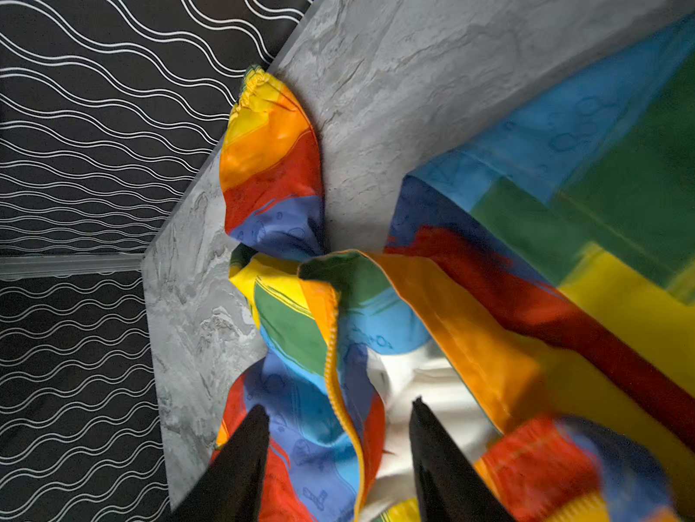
The point at column 505, row 100 appears at a camera distance of 6.6 inches.
From the lens, the point at column 209, row 54 is about 12.6 inches away.
Ranking the point at column 183, row 16 and the point at column 24, row 284 by depth, the farther comes out as the point at column 24, row 284.
The z-distance from the camera to the point at column 335, row 433 is 8.7 inches.
Relative to the camera, the point at column 240, row 393 sits at a depth of 10.9 inches.
From where the picture was taken, the point at column 243, row 336 is about 14.8 inches away.
